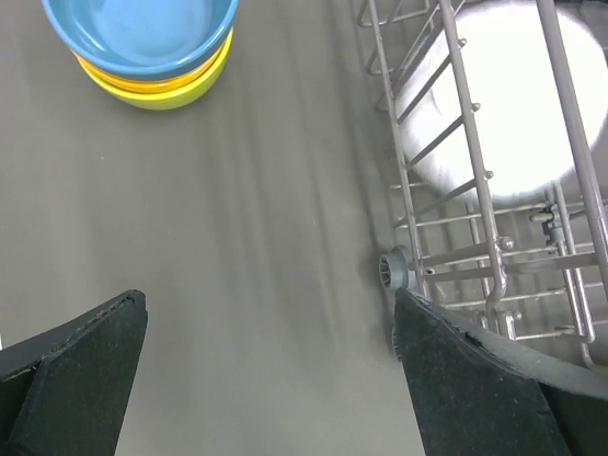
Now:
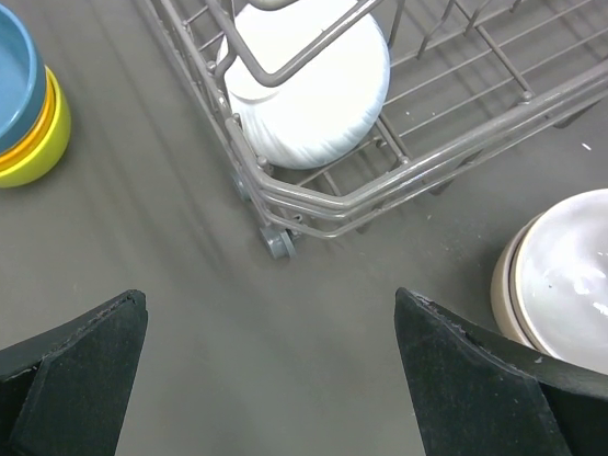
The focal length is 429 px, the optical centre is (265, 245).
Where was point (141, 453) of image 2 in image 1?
[186, 417]
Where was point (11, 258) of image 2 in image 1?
[113, 177]
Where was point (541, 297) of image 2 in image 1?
out of view
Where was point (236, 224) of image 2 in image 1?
[350, 231]
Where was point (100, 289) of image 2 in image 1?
[194, 244]
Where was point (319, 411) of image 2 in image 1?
[366, 442]
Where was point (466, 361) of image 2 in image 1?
on the gripper
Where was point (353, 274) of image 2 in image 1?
hidden
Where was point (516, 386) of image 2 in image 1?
on the gripper
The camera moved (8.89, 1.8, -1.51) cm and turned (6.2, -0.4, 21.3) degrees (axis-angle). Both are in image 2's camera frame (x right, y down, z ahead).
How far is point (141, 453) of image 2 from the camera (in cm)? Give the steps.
In image 1: (186, 417)
Lens distortion: small
Without the rotation = (186, 417) rotated by (-6.2, 0.4, -21.3) degrees = (265, 490)
Shift in x = 265 - 141 = 124 px
Pixels from centre = 265 - 265 = 0 px
Depth = (focal length × move right - pixels from centre × move ahead) / shift = (429 × 8.89 - 0 × (-1.51)) / 124 = (3813.81 - 0) / 124 = 3813.81 / 124 = 30.8 cm
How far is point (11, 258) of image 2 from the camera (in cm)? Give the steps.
In image 1: (113, 177)
Lens distortion: small
Without the rotation = (113, 177) rotated by (-6.2, 0.4, -21.3) degrees = (111, 282)
Shift in x = 111 - 11 = 100 px
Pixels from centre = 111 - 265 = -154 px
Depth = (focal length × move right - pixels from centre × move ahead) / shift = (429 × 8.89 - (-154) × (-1.51)) / 100 = (3813.81 - 232.54) / 100 = 3581.27 / 100 = 35.8 cm
